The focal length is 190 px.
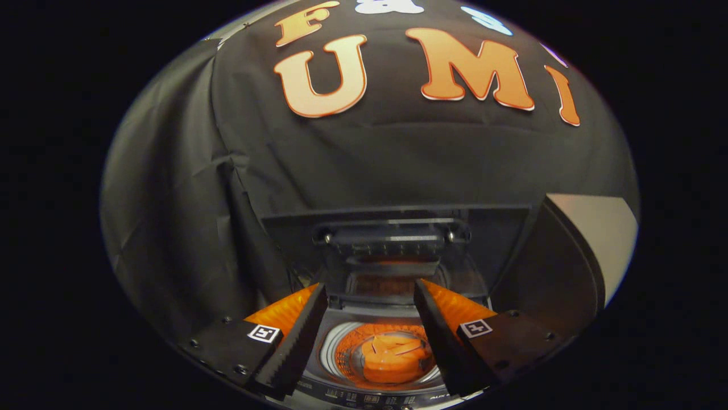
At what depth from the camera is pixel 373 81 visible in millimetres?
401

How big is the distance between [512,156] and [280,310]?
0.673 meters

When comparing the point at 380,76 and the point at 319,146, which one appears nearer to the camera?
the point at 380,76

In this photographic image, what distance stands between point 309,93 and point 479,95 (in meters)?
0.510

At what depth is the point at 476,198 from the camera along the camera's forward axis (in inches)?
21.71

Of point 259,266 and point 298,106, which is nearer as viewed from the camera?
point 298,106

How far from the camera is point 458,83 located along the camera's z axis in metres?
0.347

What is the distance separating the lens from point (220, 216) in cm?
52.8

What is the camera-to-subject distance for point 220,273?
1.670 feet

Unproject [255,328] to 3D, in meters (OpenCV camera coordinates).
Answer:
(-0.058, 0.067, 0.062)

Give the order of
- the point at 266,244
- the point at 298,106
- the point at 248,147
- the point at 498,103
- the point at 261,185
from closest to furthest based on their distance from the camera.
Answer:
the point at 498,103, the point at 298,106, the point at 248,147, the point at 261,185, the point at 266,244

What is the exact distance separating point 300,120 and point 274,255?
66.9 centimetres

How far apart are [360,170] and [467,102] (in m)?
0.419

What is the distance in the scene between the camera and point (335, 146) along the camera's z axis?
55.6 cm

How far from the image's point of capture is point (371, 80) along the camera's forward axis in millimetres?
399

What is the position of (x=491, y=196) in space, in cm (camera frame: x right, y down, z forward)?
(41.3, -6.1, 53.4)

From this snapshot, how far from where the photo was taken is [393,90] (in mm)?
409
